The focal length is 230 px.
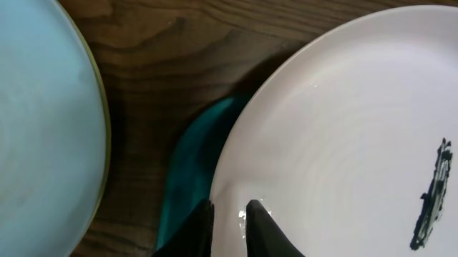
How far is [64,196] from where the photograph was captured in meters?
0.118

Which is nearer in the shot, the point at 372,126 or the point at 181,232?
the point at 181,232

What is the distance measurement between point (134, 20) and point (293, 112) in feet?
0.321

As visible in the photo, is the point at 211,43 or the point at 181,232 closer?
the point at 181,232

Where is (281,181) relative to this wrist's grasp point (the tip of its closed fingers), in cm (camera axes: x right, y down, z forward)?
(2.7, -0.8, 2.1)

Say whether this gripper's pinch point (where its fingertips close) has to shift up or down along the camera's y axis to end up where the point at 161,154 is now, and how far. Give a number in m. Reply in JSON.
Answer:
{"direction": "up", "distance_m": 0.020}

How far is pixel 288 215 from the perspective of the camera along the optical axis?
11.9cm

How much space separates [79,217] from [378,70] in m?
0.170

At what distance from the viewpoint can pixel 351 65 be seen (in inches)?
4.48

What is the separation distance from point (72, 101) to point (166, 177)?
0.203ft

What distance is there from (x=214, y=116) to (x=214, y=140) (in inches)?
0.56

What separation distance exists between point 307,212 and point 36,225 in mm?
140

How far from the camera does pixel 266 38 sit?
13.3 cm

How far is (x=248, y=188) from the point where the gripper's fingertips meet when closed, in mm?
21

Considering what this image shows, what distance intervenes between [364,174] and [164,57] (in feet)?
0.412

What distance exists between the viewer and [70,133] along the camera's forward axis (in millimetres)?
117

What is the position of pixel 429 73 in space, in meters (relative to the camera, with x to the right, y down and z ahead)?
(0.103, -0.029, 0.119)

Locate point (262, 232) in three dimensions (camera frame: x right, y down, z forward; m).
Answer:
(0.009, 0.029, 0.066)

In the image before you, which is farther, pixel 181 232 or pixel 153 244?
pixel 153 244

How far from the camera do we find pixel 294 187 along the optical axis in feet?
0.386

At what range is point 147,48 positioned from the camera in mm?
127

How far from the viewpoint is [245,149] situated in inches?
4.43

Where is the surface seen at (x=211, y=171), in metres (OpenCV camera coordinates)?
(-0.010, 0.022, 0.123)

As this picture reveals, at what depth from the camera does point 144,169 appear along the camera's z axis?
0.130 meters

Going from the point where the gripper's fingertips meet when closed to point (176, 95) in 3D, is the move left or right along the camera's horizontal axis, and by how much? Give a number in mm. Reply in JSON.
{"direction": "left", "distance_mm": 28}
